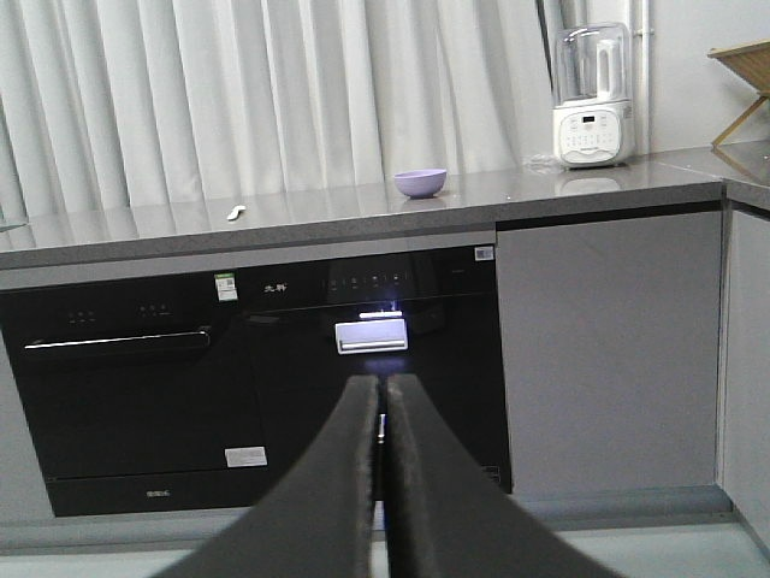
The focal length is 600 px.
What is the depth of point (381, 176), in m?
1.899
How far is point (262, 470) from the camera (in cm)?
149.7
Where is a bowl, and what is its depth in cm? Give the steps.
Location: (421, 183)
Edge pixels: (396, 183), (443, 183)
Size in the image = 443 − 396 = 47 px
Actual size ≈ 11.2 cm
Distance = focal length × actual size ÷ size in the image = 600 × 11.2 ÷ 47 = 143.0 cm
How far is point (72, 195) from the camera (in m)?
2.027
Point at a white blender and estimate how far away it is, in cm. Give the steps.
Location: (592, 87)
Edge pixels: (587, 25), (595, 165)
Size in the image = √((595 − 587)² + (165 − 25)²) = 140 px
Actual size ≈ 37.9 cm
Distance = focal length × actual size ÷ size in the image = 600 × 37.9 ÷ 140 = 162.4 cm
